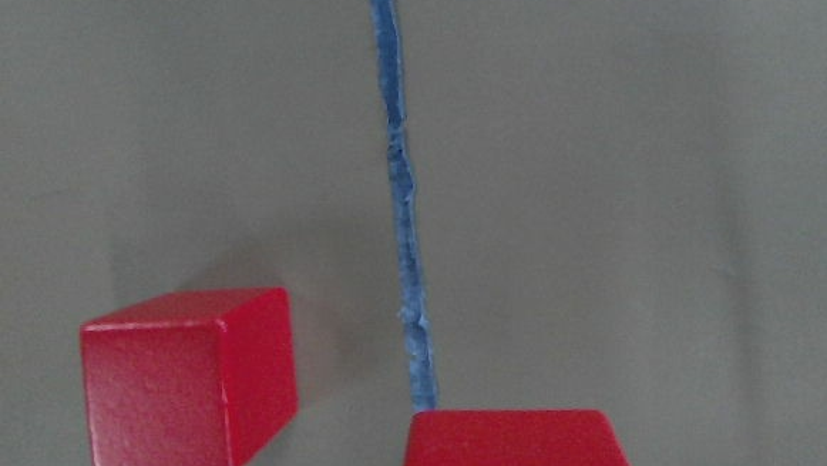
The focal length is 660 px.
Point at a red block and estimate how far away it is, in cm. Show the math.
Location: (188, 371)
Opposite edges: (86, 391), (293, 374)
Size in the image = √((293 - 86)² + (391 - 374)²) = 208 px
Real size ≈ 6.7 cm
Depth = focal length × real size / size in the image = 660 × 6.7 / 208 = 21.3 cm
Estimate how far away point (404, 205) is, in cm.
23.9
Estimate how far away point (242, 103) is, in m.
0.248
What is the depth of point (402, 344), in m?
0.241
